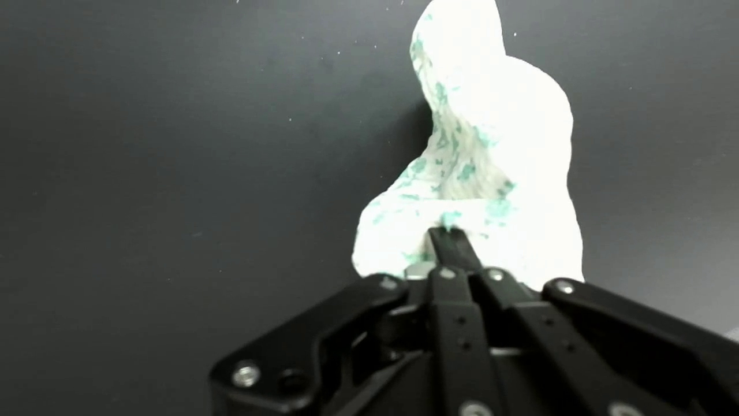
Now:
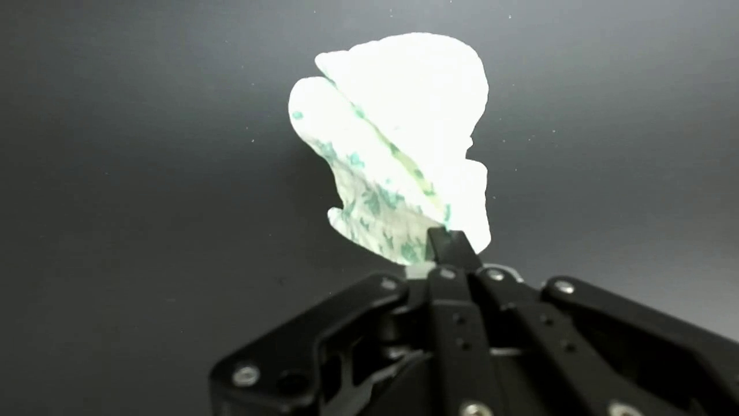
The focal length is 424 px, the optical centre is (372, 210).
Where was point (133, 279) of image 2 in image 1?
[150, 218]
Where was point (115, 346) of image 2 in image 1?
[152, 305]
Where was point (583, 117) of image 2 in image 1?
out of view
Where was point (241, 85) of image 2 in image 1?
out of view
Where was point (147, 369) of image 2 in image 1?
[195, 325]
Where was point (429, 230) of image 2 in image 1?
moved
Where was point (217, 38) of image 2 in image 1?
out of view
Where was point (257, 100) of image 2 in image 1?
out of view
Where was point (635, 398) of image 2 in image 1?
on the gripper
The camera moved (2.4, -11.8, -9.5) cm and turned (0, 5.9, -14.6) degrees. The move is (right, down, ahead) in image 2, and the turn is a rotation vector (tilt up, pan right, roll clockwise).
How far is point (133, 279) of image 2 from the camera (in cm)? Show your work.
In image 1: (150, 218)
Lens distortion: small
Without the rotation = (150, 218) rotated by (0, -5.9, 14.6) degrees = (97, 153)
Parallax in y = 153 − 279 = -126 px
Pixels from centre = 153 − 210 = -57 px
Depth = (focal length × move down − pixels from centre × move ahead) / parallax = (424 × (-11.8) − (-57) × (-9.5)) / (-126) = (-5003.2 − 541.5) / (-126) = -5544.7 / (-126) = 44.0 cm
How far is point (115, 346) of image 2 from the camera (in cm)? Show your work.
In image 1: (152, 305)
Lens distortion: small
Without the rotation = (152, 305) rotated by (0, -5.9, 14.6) degrees = (75, 243)
Parallax in y = 243 − 346 = -103 px
Pixels from centre = 243 − 210 = 33 px
Depth = (focal length × move down − pixels from centre × move ahead) / parallax = (424 × (-11.8) − 33 × (-9.5)) / (-103) = (-5003.2 − (-313.5)) / (-103) = -4689.7 / (-103) = 45.5 cm
